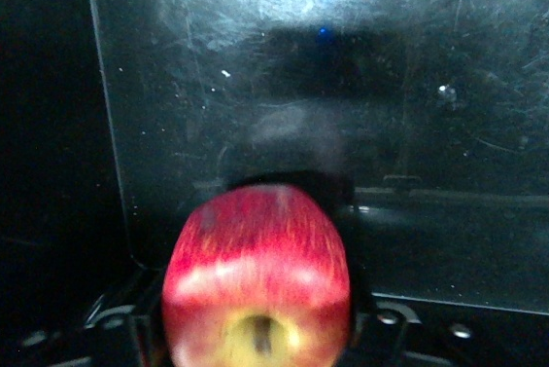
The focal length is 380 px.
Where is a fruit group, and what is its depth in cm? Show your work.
Pixel: (257, 288)
Opposite edges: (165, 275), (348, 275)
Size in pixels = 348 - 165 = 183 px
Real size ≈ 6.2 cm
Distance from the camera = focal length × real size / size in pixels = 380 × 6.2 / 183 = 12.9 cm
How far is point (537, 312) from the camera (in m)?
0.19
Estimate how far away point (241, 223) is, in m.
0.13
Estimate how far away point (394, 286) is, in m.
0.19
